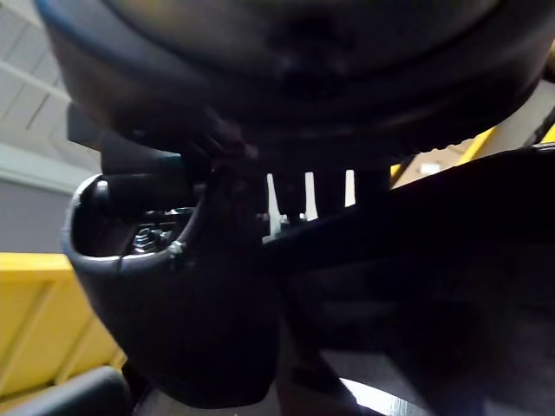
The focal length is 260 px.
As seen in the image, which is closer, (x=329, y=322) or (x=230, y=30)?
(x=230, y=30)

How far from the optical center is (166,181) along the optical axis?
77 millimetres

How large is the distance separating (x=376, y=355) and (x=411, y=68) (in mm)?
92

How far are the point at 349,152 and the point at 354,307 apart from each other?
57 millimetres

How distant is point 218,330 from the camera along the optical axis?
0.07m

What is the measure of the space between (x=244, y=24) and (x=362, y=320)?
96mm

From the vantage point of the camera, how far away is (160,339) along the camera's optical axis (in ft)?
0.22

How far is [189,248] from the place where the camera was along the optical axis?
2.46 inches

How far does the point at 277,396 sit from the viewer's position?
3.50 inches

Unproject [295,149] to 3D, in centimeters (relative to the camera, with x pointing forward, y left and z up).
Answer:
(7.1, -0.3, 1.7)

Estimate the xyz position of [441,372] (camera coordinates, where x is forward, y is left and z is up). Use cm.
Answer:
(8.9, -5.4, -5.4)

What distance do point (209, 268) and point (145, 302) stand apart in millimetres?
17

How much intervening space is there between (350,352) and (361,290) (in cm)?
2.2

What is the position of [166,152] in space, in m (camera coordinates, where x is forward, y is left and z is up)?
(0.075, 0.033, 0.017)

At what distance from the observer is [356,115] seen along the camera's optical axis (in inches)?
2.57

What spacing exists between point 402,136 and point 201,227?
57 mm

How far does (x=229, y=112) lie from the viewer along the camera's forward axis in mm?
64

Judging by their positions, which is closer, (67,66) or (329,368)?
(67,66)

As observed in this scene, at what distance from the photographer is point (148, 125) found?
0.07 metres

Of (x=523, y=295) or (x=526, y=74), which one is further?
(x=523, y=295)

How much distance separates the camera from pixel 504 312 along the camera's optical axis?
9.3 centimetres
